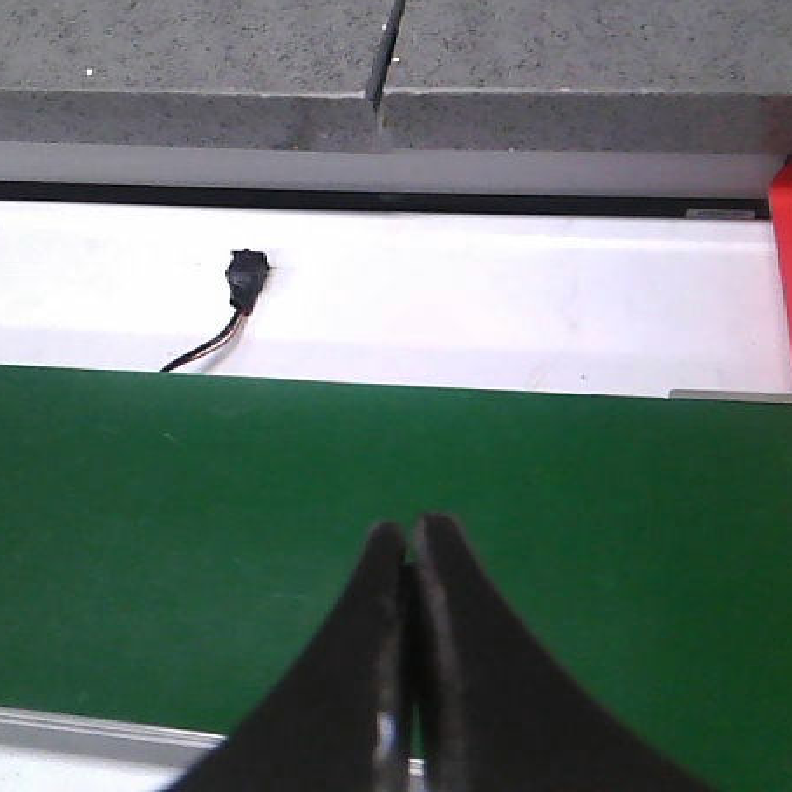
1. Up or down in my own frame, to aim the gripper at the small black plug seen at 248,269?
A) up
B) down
B) down
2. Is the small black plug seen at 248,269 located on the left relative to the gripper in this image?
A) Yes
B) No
A) Yes
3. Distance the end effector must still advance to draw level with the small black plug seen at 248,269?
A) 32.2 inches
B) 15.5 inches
B) 15.5 inches
